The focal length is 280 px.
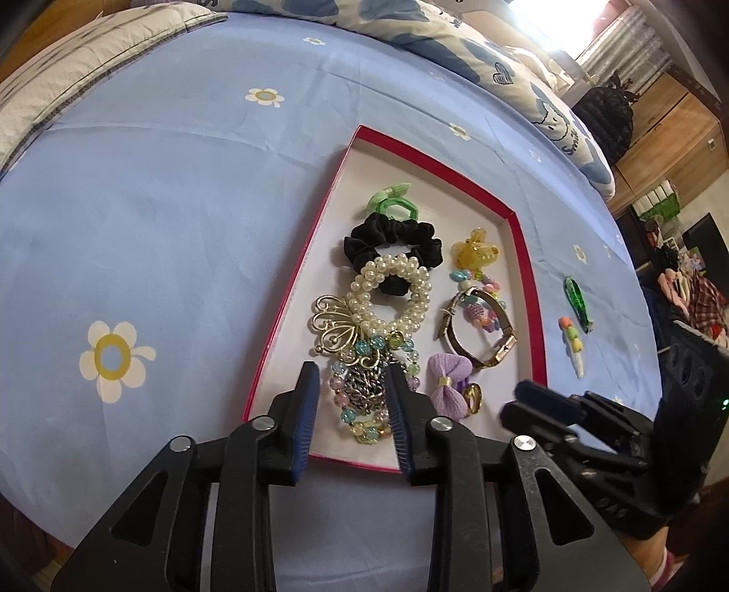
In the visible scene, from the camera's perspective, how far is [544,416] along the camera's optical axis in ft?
0.409

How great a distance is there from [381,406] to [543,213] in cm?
45.1

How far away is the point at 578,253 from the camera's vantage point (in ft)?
1.335

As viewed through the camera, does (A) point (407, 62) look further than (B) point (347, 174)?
Yes

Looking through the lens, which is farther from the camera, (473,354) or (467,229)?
(467,229)

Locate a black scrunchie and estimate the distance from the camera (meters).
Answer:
(397, 239), 0.206 meters

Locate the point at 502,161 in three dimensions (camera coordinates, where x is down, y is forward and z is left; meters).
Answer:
(-0.247, 0.408, -0.270)

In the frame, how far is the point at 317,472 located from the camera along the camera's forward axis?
127 millimetres

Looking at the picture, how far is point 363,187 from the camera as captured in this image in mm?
238

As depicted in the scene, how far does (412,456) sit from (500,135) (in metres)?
0.661

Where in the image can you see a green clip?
(577,303)

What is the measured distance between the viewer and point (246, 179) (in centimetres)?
19.4

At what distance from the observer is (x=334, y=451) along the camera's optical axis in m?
0.136

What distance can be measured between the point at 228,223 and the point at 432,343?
0.164 meters

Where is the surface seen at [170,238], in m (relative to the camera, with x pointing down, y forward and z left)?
(-0.039, 0.152, 0.117)

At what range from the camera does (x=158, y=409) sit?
0.362 ft

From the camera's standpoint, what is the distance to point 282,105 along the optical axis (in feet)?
0.830

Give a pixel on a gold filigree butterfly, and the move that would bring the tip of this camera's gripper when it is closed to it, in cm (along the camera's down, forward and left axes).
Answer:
[335, 328], offset (-1.8, 3.3, 0.9)

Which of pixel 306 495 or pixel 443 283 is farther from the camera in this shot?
pixel 443 283

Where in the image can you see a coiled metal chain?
[365, 392]

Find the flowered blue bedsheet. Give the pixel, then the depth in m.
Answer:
[182, 219], 0.161 m

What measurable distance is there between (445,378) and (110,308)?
211mm

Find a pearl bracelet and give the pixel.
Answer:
(392,292)
